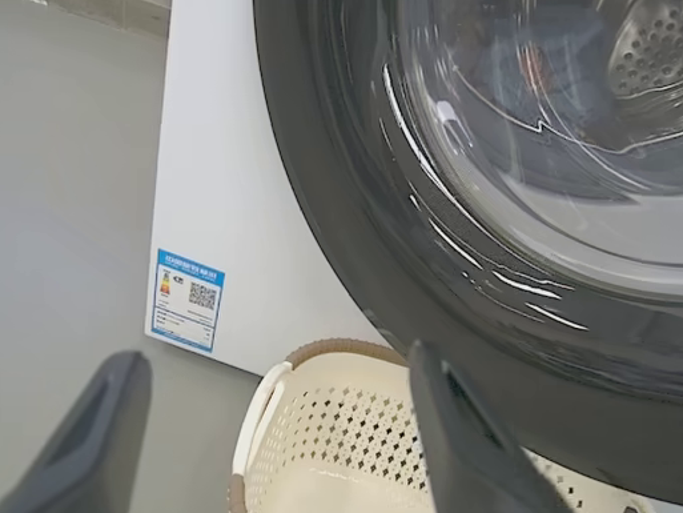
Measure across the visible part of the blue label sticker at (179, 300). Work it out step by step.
Real span: about 6.4 cm
Edge pixels: (153, 296), (218, 307)
Apparent span = sqrt((218 - 153)^2 + (307 - 296)^2) = 66 px
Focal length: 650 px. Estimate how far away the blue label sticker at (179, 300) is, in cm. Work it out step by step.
Distance = focal length * real span / apparent span = 650 * 6.4 / 66 = 63.0 cm
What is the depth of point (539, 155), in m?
0.45
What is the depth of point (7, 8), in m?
1.14
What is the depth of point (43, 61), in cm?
102.9
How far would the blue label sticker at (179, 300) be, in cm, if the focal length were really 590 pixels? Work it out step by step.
Distance = focal length * real span / apparent span = 590 * 6.4 / 66 = 57.2 cm
